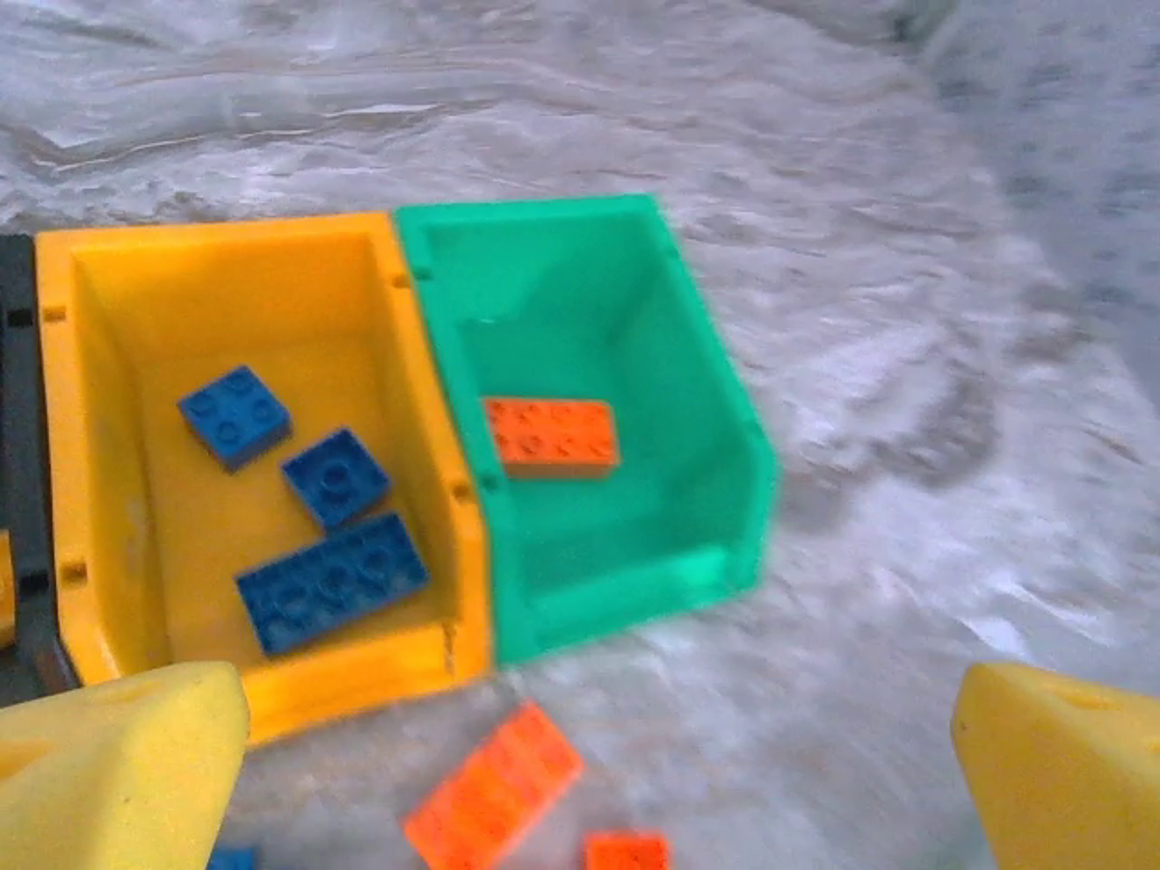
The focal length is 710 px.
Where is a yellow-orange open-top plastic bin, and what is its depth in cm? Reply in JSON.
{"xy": [216, 241], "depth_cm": 25.7}
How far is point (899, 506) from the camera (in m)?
0.391
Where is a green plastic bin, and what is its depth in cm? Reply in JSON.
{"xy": [716, 426], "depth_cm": 30.1}
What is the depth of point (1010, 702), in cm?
8.2
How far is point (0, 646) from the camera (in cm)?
23.4
